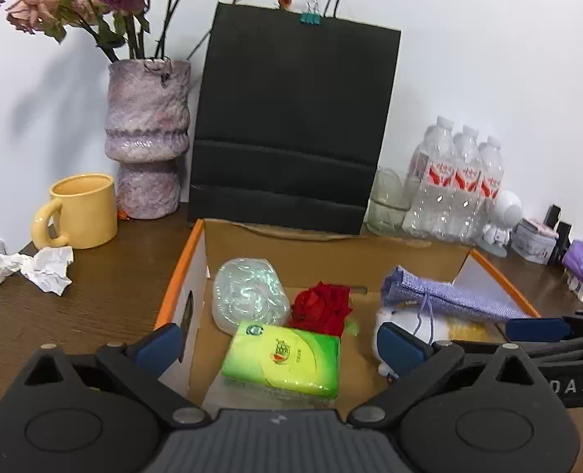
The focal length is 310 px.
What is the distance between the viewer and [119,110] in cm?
34.7

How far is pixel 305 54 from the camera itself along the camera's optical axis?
354mm

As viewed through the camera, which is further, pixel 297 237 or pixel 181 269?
pixel 297 237

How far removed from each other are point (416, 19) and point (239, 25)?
316 mm

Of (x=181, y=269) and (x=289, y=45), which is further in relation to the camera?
(x=289, y=45)

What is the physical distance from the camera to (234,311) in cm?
23.3

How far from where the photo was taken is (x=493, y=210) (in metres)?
0.53

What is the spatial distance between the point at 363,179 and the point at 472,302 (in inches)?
9.28

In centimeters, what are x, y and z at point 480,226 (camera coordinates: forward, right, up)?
(56.0, 39.6, 2.6)

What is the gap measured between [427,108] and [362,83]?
198mm

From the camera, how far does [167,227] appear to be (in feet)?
1.39

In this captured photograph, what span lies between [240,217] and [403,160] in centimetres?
31.8

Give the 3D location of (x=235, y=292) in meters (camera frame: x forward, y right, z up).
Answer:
(0.239, -0.045, -0.045)

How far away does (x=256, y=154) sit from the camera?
40.4cm

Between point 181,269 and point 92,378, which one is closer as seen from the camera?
point 92,378

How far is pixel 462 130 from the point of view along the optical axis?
505 millimetres

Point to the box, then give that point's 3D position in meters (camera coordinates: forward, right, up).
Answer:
(193,263), at (0.247, -0.081, -0.022)

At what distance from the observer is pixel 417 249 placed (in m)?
0.34
